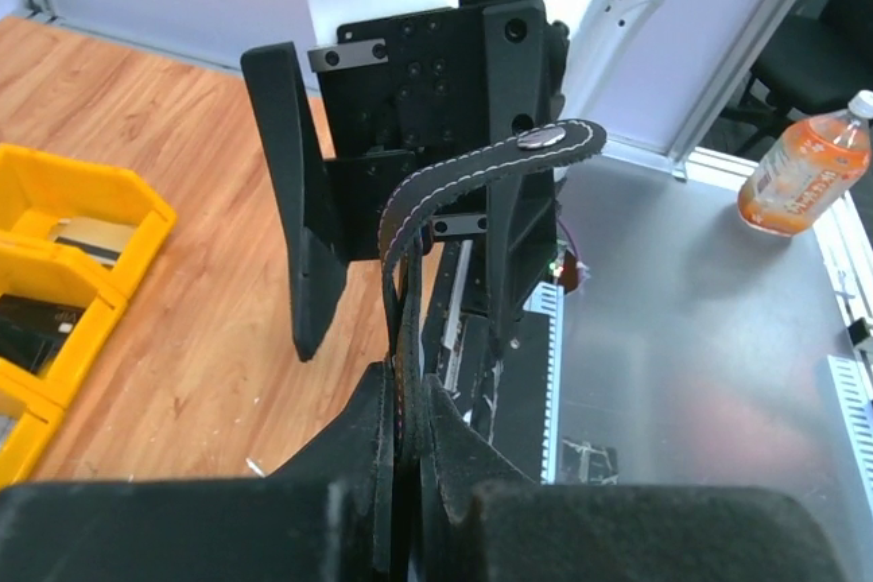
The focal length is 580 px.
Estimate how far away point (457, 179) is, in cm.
11.9
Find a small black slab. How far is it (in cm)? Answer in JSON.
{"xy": [0, 332], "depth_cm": 53.4}
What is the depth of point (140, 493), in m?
0.034
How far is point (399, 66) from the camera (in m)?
0.225
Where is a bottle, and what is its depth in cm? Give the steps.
Location: (809, 167)
Edges: (785, 131), (845, 191)
Apparent size = √((845 − 785)² + (191 − 131)²) = 85 px
True size ≈ 10.7 cm
Distance from the camera = focal length × true size / apparent size = 580 × 10.7 / 85 = 73.0 cm
